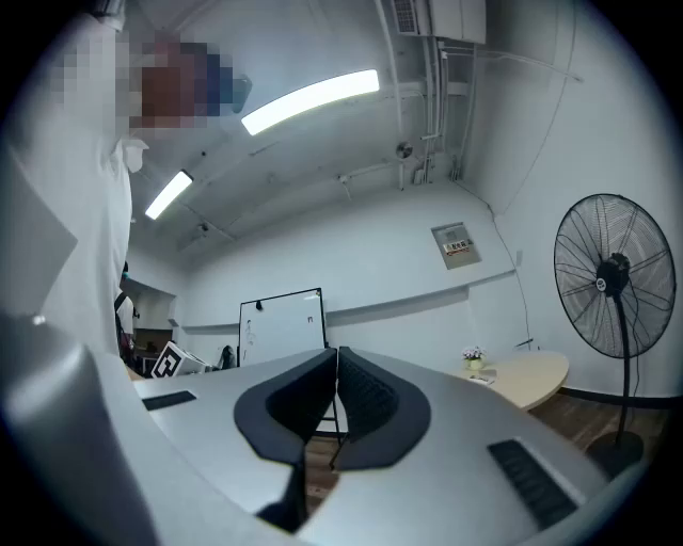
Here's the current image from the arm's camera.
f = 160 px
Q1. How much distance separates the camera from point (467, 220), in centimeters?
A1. The depth is 168.9 centimeters.

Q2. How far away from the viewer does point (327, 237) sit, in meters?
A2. Roughly 2.228 meters.

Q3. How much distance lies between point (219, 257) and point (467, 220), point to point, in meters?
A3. ~4.418 meters

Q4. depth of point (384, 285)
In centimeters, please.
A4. About 173.0 centimeters.

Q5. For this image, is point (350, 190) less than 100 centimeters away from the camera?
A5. no

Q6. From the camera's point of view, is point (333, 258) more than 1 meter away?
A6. yes

